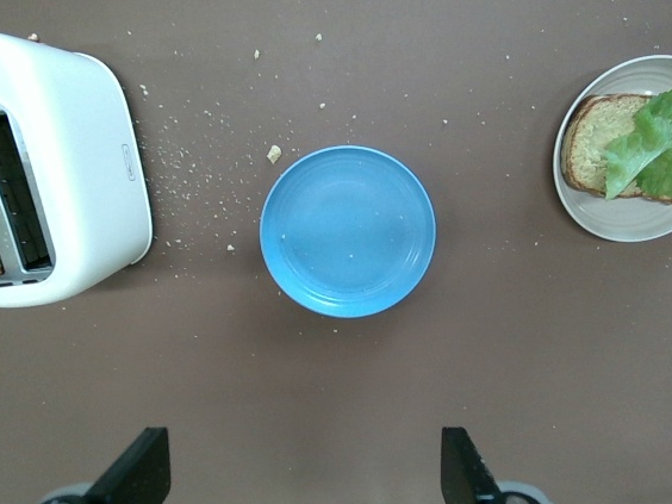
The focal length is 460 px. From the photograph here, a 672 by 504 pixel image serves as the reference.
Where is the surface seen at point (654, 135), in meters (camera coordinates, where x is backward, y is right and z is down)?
(-0.475, 0.329, -0.121)

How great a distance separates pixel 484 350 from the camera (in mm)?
585

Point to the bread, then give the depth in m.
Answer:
(585, 150), 0.504 m

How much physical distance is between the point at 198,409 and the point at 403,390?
27.2 cm

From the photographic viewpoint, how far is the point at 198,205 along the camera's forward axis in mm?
538

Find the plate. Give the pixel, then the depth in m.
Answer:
[624,224], 0.535 m

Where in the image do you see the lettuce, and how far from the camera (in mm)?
[670,149], 485 mm

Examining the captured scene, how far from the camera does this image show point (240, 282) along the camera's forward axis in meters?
0.56

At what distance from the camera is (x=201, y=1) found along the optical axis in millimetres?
485

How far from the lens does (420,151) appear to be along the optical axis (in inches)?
20.65

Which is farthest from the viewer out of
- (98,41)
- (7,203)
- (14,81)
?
(98,41)

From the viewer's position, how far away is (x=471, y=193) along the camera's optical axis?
53.6 cm

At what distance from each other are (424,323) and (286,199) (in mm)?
229

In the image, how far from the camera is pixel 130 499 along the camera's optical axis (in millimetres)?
119

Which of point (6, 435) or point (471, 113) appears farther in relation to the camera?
point (6, 435)

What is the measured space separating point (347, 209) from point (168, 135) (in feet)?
0.71

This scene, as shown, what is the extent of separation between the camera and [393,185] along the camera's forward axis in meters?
0.52

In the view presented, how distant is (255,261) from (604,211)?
0.41 metres

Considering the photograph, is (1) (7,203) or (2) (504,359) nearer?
(1) (7,203)

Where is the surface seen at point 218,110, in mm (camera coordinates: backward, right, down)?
(-512, -129, -156)
